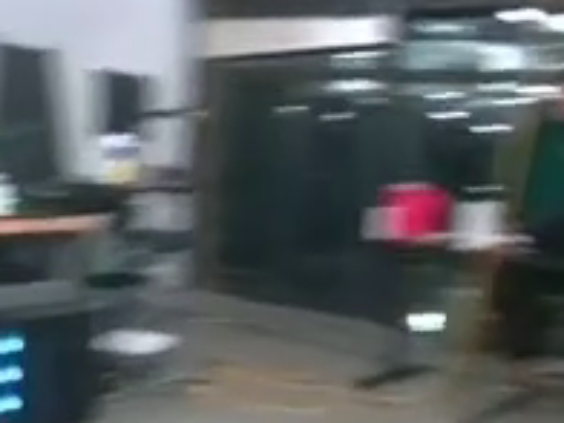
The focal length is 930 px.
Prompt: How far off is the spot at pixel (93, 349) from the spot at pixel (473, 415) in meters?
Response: 1.78 m

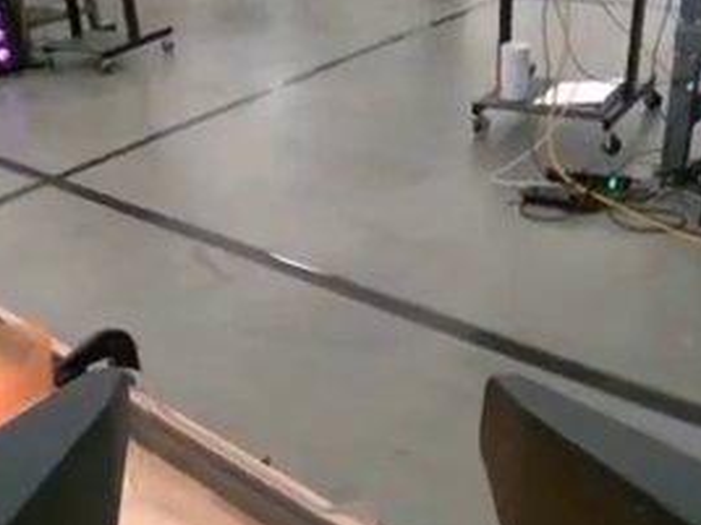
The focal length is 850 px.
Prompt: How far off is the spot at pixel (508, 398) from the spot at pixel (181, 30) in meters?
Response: 5.62 m

